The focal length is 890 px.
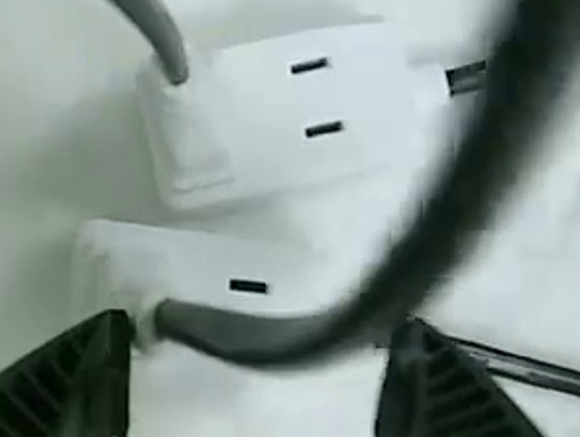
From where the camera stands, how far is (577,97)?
19.2 centimetres

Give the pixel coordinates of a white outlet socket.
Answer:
(221,278)

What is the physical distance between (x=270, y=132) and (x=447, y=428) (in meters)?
0.078

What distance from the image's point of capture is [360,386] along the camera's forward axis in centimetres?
18.1

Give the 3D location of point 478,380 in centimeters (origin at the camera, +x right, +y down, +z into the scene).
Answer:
(2.4, 2.1, 11.8)

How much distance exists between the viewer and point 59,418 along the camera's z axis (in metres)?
0.109

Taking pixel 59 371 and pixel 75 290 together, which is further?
pixel 75 290

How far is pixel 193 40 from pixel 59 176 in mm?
39

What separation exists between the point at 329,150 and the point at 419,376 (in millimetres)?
64

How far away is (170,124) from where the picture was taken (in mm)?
171

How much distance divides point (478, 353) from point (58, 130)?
0.095 m

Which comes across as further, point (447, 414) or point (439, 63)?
point (439, 63)

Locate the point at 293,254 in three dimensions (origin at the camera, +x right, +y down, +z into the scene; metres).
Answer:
(0.001, 0.007, 0.177)

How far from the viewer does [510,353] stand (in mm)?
185

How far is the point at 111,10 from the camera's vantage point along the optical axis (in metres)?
0.184

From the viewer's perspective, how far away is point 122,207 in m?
0.179

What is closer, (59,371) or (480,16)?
(59,371)

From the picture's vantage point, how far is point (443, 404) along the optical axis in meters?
0.113
